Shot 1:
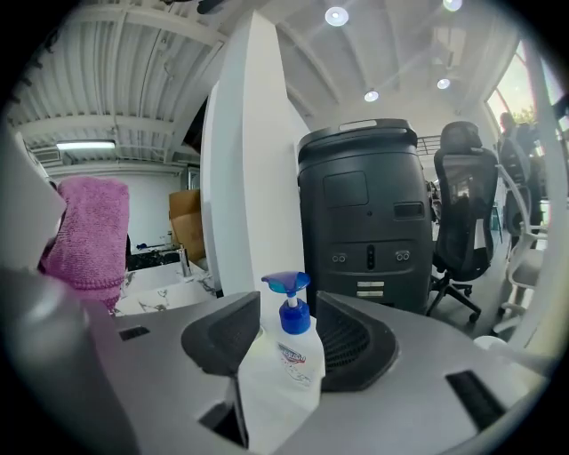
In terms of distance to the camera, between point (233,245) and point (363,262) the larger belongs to point (363,262).
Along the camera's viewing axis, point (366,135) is 369 millimetres out.
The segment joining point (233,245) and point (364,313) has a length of 347 millimetres.
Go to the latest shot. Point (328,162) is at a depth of 464 millimetres.
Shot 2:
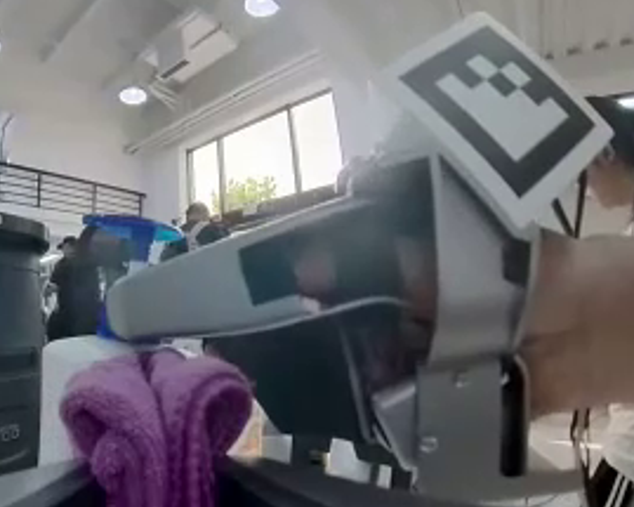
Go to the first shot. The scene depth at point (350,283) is 456 millimetres.
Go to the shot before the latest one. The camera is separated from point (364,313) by 64 millimetres.
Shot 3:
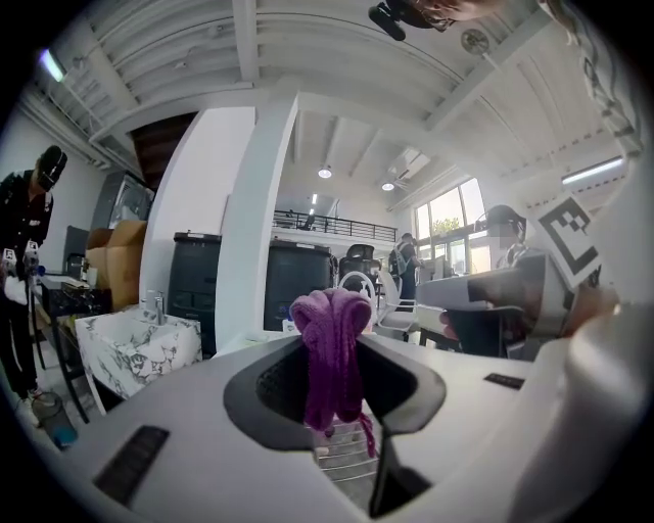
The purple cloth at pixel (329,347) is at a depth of 85 millimetres.
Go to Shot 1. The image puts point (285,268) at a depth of 413 millimetres.
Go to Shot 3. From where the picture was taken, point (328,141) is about 4687 millimetres away.
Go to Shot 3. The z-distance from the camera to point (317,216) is 6149 millimetres.
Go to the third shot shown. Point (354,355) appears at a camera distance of 87 millimetres.
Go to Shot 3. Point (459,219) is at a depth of 4170 millimetres.
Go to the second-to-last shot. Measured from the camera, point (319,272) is 115 millimetres away.
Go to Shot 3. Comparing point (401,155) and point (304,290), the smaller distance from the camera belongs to point (304,290).
